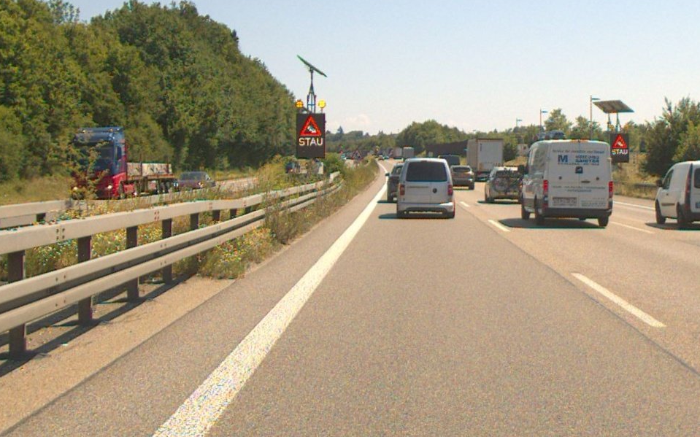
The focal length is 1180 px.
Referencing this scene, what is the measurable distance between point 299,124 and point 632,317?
44.8 meters

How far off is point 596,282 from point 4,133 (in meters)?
69.4

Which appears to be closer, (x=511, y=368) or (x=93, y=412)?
(x=93, y=412)

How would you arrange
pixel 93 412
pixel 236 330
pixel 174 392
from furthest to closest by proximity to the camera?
pixel 236 330
pixel 174 392
pixel 93 412

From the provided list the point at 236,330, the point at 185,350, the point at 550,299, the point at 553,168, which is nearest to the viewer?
the point at 185,350

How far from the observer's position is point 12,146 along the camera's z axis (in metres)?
80.6

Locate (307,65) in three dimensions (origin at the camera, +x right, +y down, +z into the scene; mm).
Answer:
(-1999, -6973, 56393)

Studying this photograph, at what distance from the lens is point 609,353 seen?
32.3 feet

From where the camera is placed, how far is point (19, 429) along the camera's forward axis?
23.3 feet

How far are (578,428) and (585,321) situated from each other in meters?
4.86

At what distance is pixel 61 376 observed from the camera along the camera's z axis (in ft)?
29.4

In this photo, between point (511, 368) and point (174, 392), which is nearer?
point (174, 392)

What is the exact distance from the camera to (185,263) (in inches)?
645

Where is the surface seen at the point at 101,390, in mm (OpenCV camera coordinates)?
(-1695, 1126, 8311)

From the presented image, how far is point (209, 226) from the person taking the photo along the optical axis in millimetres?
19082

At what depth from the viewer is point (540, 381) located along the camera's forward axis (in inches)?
331

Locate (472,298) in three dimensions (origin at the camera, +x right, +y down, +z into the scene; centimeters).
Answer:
(146, 90, 1400)

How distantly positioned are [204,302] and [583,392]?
21.4 feet

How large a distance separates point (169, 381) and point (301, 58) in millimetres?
47737

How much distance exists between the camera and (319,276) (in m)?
16.7

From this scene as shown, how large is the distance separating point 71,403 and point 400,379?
230 centimetres

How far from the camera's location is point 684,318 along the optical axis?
1204 cm
